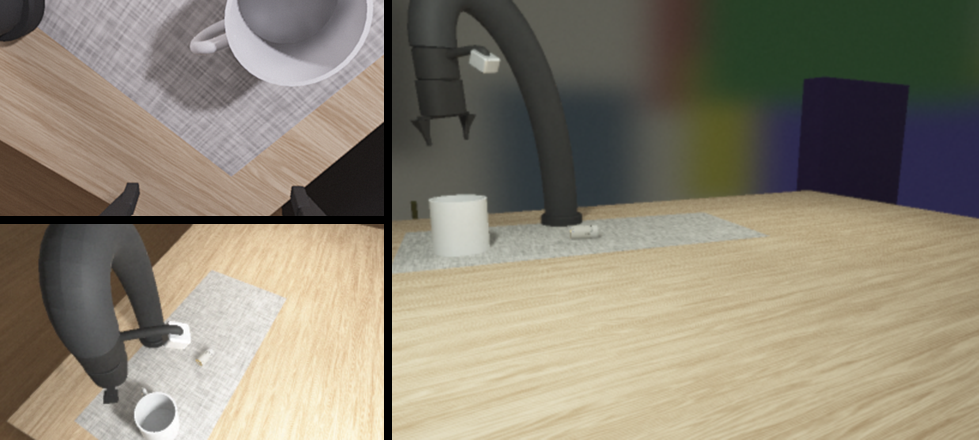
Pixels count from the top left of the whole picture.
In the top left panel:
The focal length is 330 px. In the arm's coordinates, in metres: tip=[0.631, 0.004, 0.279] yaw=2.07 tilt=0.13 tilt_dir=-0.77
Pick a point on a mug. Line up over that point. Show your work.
Mug: pixel (294, 13)
Where the gripper would land: (239, 58)
Gap right in the picture ≈ 0.045 m
Gap up in the picture ≈ 0.045 m
Picture right, in the arm's axes = (cos(yaw), sin(yaw)) = (cos(2.07), sin(2.07)) = (-0.479, 0.878)
Picture up, in the arm's axes = (-sin(yaw), cos(yaw)) = (-0.878, -0.479)
Move = gap right × picture right + gap up × picture up = 0.045 × (-0.479, 0.878) + 0.045 × (-0.878, -0.479) = (-0.061, 0.018) m
Target = tip + move = (0.631, 0.004) + (-0.061, 0.018) = (0.570, 0.022) m
Length of the move = √((-0.061)² + 0.018²) = 0.064 m
Lined up before moving (within 0.02 m)? 0.064 ≥ 0.02, so no
